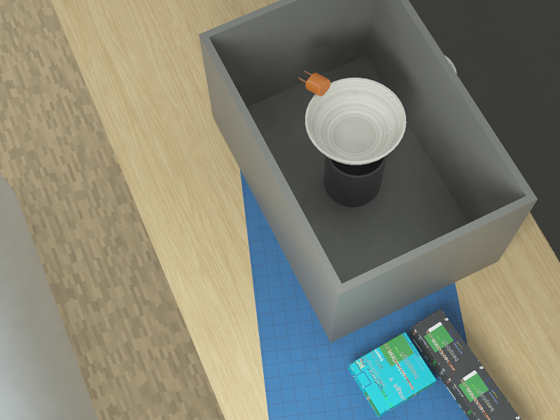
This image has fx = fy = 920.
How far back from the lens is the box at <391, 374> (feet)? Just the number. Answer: 3.9
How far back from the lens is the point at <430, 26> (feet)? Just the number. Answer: 6.8
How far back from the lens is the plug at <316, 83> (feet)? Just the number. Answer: 3.9
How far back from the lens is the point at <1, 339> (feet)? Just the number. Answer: 4.5
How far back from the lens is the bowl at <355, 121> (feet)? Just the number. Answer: 4.0
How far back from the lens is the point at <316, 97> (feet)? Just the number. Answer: 4.0
